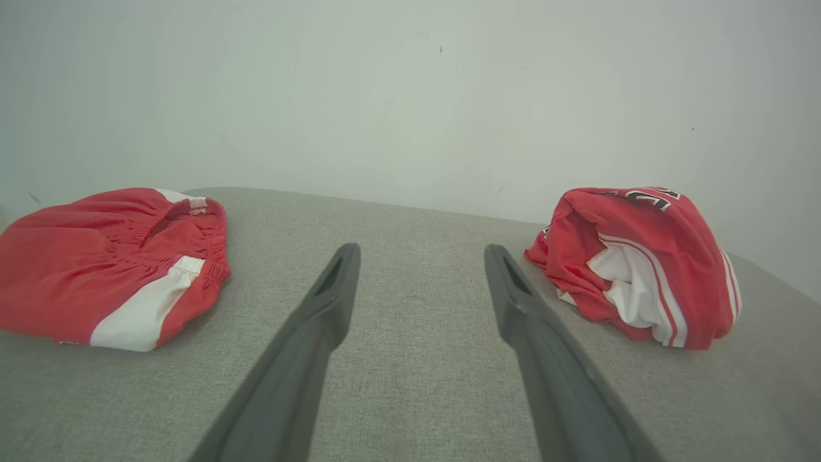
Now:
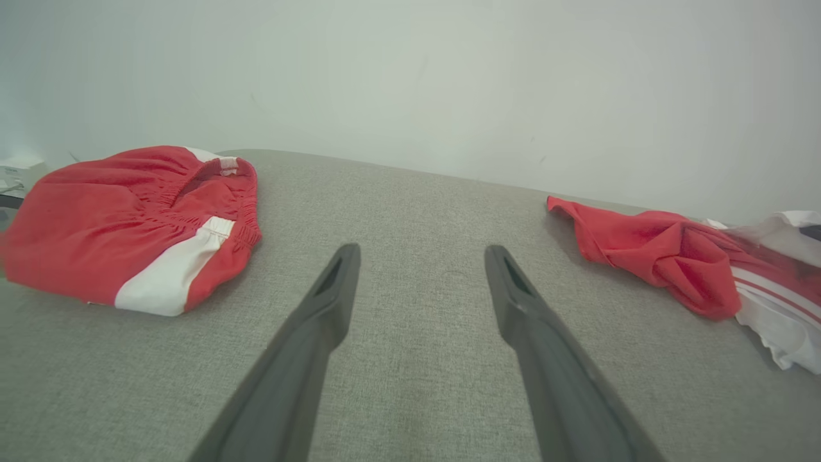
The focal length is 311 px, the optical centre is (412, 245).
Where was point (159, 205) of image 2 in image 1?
[130, 246]
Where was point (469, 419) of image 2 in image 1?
[424, 429]
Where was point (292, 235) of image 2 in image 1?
[261, 270]
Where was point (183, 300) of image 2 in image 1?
[156, 335]
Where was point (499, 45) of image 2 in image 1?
[452, 90]
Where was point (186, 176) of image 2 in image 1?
[156, 216]
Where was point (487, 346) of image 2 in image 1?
[440, 363]
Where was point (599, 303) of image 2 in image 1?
hidden
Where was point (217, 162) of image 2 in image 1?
[186, 202]
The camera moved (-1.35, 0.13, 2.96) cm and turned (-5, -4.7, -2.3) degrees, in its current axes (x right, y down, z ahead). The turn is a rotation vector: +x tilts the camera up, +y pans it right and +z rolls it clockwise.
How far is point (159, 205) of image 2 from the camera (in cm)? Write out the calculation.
In image 1: (130, 246)
Lens distortion: too large to triangulate
Estimated depth ≈ 28.0 cm
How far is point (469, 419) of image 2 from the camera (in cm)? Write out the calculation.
In image 1: (424, 429)
Lens distortion: small
Without the rotation = (424, 429) rotated by (5, 4.7, 2.3) degrees = (442, 396)
Shift in x = 442 − 469 = -27 px
Pixels from centre = 442 − 412 = 30 px
Depth = (focal length × move right − pixels from centre × move ahead) / shift = (311 × (-1.35) − 30 × 2.96) / (-27) = (-419.85 − 88.8) / (-27) = -508.65 / (-27) = 18.8 cm
